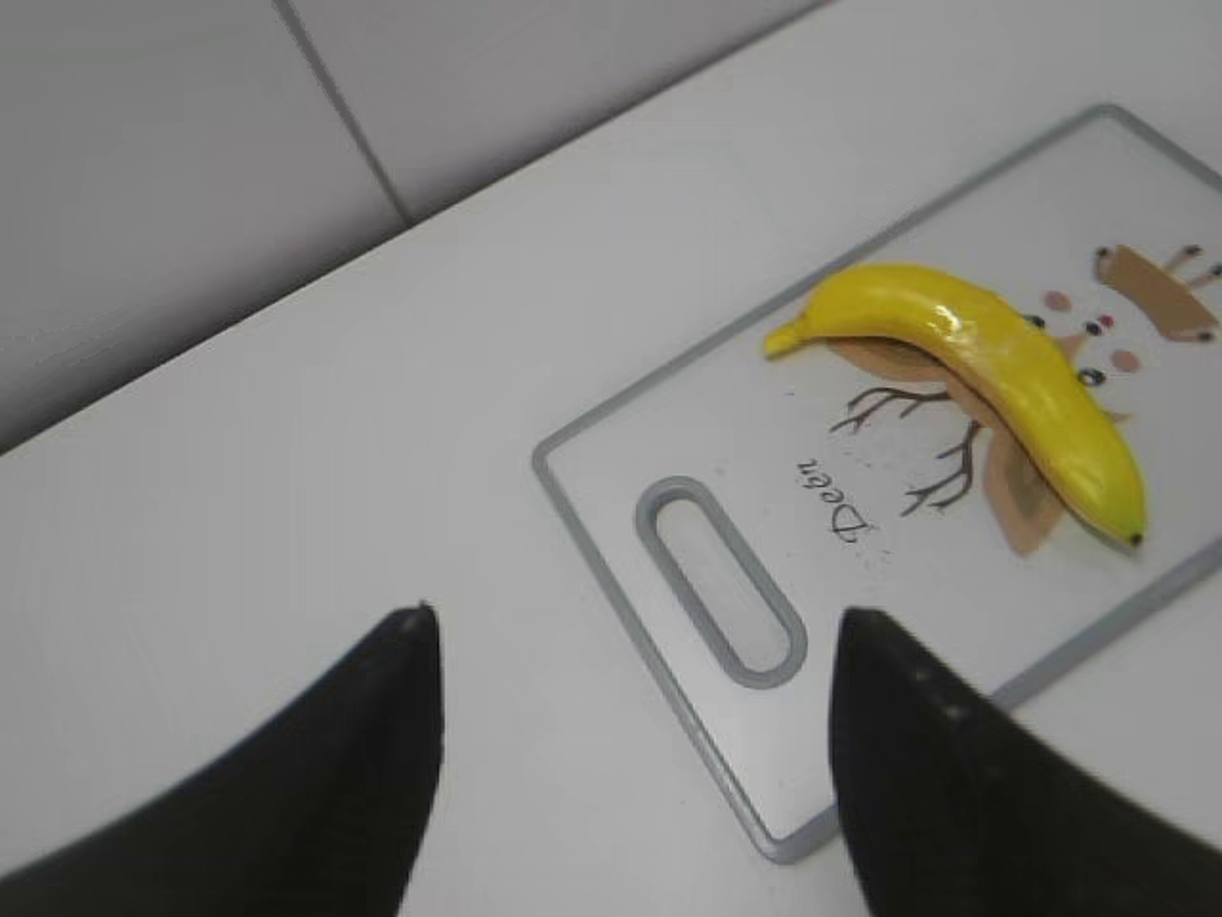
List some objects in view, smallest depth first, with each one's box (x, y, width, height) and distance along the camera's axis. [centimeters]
yellow banana: [766, 266, 380, 280]; 42.3 cm
white cutting board: [537, 109, 685, 753]; 43.4 cm

